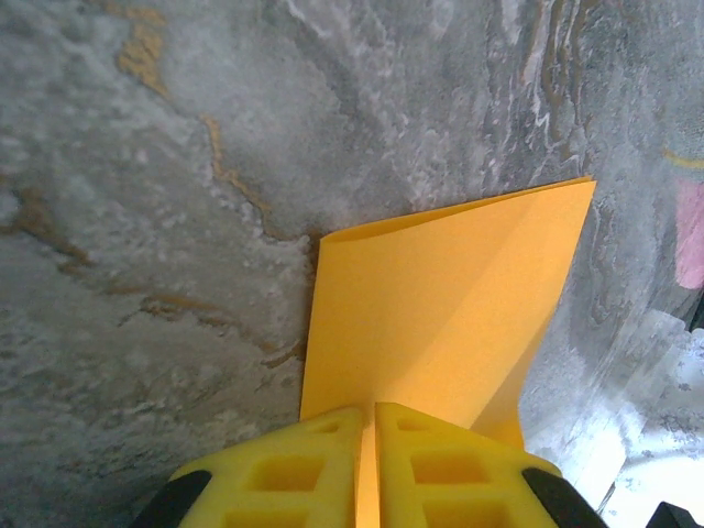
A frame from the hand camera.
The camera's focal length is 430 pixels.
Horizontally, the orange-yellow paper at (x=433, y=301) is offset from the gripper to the right.
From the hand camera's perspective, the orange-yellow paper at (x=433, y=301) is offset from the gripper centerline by 25 mm up.
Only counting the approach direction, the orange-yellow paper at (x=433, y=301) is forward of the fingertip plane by 11 mm.
